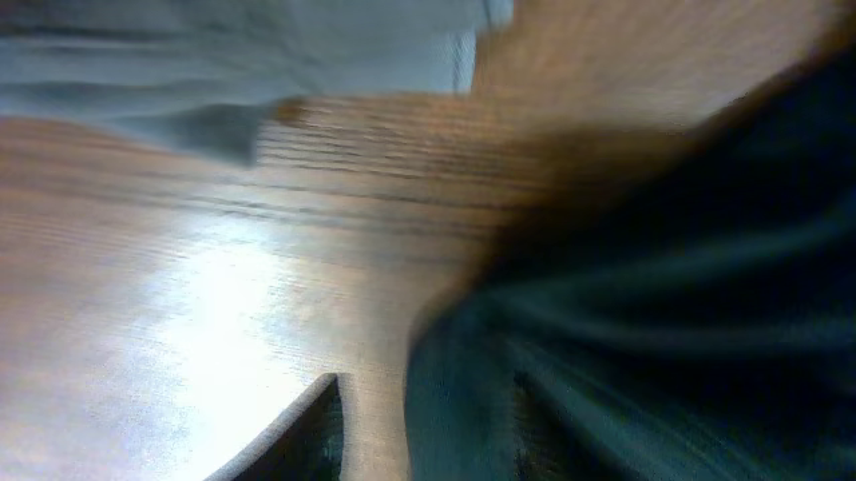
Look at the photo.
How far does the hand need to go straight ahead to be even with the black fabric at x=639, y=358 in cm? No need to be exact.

3

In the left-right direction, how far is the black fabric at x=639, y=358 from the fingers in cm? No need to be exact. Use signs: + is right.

6

